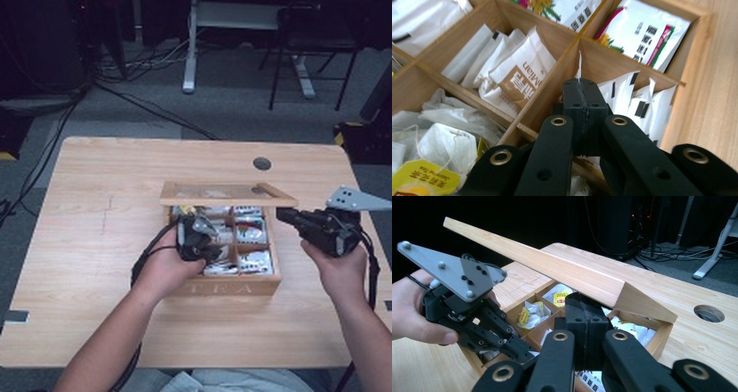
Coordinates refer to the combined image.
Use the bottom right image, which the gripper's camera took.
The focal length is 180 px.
Between the spot at column 554, row 247 and the spot at column 668, row 268, the nearer to the camera turns out to be the spot at column 554, row 247.
From the lens, the spot at column 599, row 262 is about 555 millimeters away.
The estimated depth of the lid at column 555, row 269 from the camera is 87 millimeters.
The spot at column 732, row 274 appears at a camera distance of 1546 millimeters.
Of the spot at column 655, row 346 and the spot at column 649, row 211, the more distant from the viewpoint is the spot at column 649, row 211.
Relative to the camera, the spot at column 682, row 288 sits at a depth of 422 millimeters.
